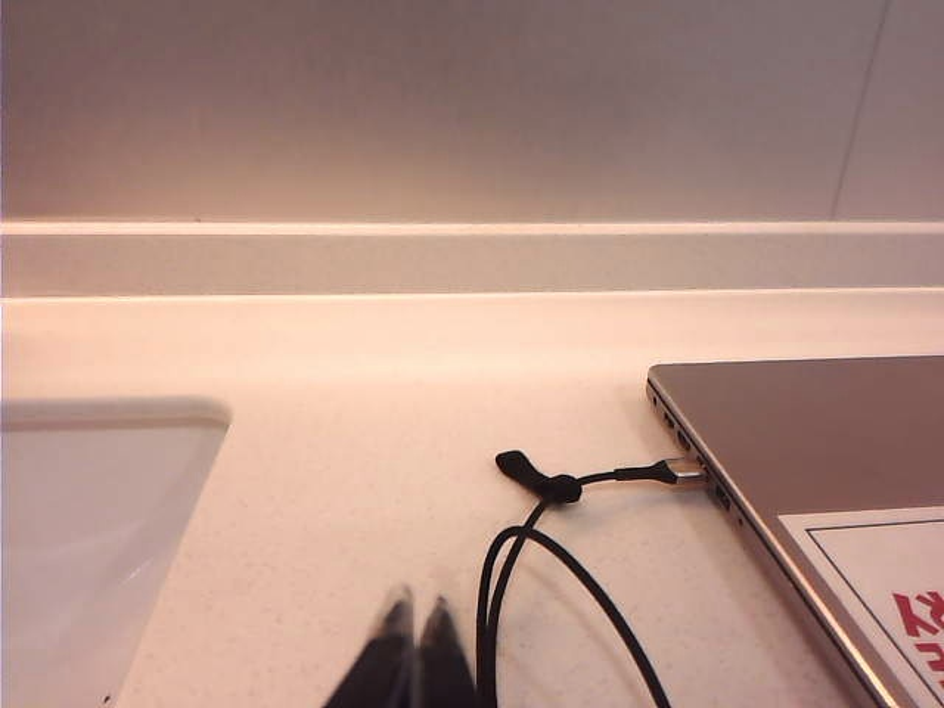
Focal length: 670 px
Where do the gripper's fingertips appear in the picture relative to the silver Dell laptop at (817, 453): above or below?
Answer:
below
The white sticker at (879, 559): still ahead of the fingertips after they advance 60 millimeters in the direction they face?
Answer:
yes
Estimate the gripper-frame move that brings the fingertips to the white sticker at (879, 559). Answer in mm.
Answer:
150 millimeters to the right, then 102 millimeters down, then 113 millimeters forward
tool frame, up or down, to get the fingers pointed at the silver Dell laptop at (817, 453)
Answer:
down
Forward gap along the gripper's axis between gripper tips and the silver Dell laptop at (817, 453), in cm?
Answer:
17.9 centimeters
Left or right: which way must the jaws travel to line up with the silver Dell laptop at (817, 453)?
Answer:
right
